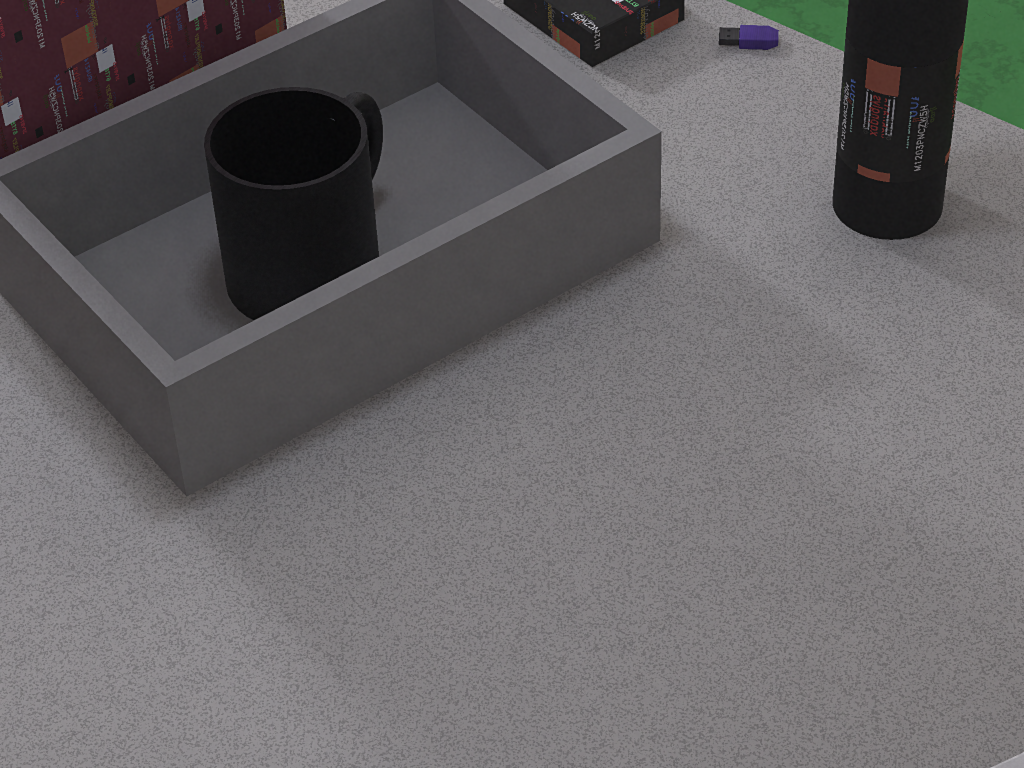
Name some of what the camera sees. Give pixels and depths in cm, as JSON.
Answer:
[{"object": "plug", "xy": [750, 37], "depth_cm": 140.0}]

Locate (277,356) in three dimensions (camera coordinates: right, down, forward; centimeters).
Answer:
(-11.3, -1.3, 114.4)

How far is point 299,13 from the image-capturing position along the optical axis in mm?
1444

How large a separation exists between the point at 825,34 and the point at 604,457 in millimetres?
1481

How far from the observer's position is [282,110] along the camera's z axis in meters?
1.238

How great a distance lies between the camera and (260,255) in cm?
120.6

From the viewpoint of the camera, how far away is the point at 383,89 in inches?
53.60

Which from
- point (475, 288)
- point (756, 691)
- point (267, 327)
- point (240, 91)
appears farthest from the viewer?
point (240, 91)

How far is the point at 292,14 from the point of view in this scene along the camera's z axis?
4.737 ft

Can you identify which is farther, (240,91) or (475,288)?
(240,91)

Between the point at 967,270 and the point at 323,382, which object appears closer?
the point at 323,382

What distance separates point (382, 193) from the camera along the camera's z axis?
1.315m

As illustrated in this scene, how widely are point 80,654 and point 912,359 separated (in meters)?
0.442

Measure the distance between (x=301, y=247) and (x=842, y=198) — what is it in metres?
0.297

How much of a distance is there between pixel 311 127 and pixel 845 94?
0.279 metres

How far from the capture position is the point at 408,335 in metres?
1.197

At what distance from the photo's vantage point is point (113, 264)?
1.280 m

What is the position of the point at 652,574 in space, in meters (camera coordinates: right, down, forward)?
(0.066, 0.089, 1.115)
